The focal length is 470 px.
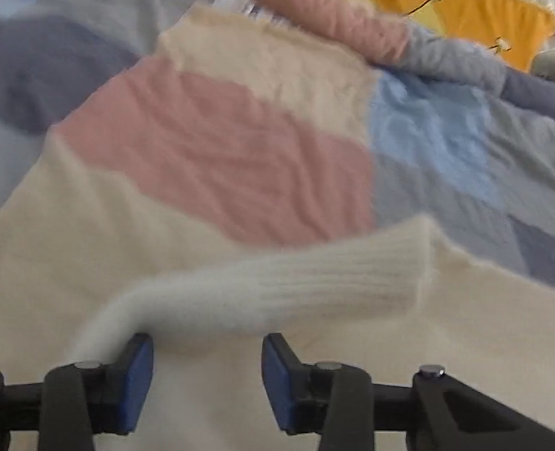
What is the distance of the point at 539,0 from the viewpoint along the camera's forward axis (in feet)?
2.85

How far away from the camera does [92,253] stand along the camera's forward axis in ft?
0.79

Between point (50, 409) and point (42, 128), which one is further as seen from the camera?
point (42, 128)

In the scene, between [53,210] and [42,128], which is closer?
[53,210]

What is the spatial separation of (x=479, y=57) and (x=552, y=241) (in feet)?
0.98

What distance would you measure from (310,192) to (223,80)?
152 mm

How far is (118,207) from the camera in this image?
0.27 m

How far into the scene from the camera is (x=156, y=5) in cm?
48.1

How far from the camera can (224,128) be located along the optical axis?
1.246 ft

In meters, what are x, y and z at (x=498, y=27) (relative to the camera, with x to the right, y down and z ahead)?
(0.448, -0.385, 0.787)

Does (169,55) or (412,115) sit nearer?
(169,55)

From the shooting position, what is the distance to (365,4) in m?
0.59

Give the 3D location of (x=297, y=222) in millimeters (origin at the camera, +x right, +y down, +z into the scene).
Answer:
(14, -2, 332)

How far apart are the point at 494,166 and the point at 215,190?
1.176 feet

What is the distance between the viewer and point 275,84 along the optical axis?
1.530ft

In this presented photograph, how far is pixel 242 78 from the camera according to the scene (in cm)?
44.8

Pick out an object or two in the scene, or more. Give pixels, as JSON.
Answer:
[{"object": "cream sweater", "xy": [332, 286]}]

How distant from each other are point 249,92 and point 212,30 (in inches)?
4.95
